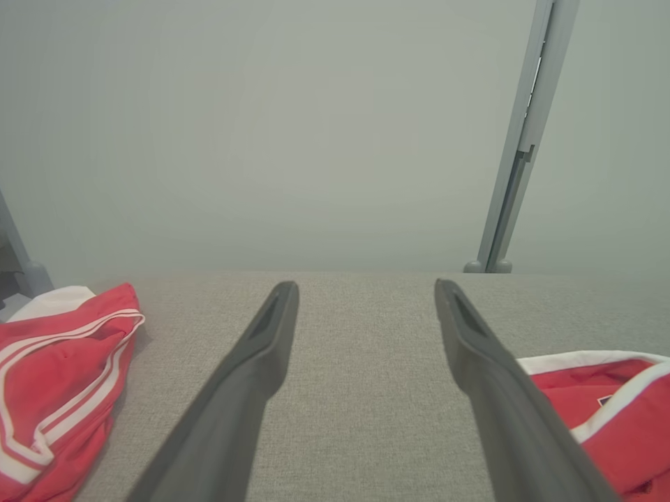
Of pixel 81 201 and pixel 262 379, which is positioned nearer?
pixel 262 379

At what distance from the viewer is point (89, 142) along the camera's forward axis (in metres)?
0.65

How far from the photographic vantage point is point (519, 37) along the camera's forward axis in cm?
56.6

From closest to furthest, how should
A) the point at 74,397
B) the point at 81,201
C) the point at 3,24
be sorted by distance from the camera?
the point at 74,397 < the point at 3,24 < the point at 81,201

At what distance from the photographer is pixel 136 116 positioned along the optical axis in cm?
63.1

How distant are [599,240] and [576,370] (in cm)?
64.0

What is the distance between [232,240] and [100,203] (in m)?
0.25

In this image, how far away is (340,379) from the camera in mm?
291

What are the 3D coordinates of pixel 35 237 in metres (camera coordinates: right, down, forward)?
(-0.602, -0.027, 0.738)

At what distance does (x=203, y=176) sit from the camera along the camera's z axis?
68.0 cm

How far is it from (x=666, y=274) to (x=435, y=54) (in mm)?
800

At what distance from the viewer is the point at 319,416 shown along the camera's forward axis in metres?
0.26

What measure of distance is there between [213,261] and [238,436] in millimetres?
737

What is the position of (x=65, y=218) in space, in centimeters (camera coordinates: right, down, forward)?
(-52.6, -6.3, 71.8)

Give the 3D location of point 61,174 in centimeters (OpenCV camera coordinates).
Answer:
(-50.2, -14.0, 67.7)

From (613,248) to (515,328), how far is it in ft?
2.04

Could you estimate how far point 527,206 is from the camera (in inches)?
28.02

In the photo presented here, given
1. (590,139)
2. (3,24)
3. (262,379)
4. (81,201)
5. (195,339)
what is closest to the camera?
(262,379)

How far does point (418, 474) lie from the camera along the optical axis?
0.22m

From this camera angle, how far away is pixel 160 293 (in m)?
0.44

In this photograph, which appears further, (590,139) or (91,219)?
(91,219)

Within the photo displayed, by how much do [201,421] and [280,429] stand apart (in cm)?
21.7
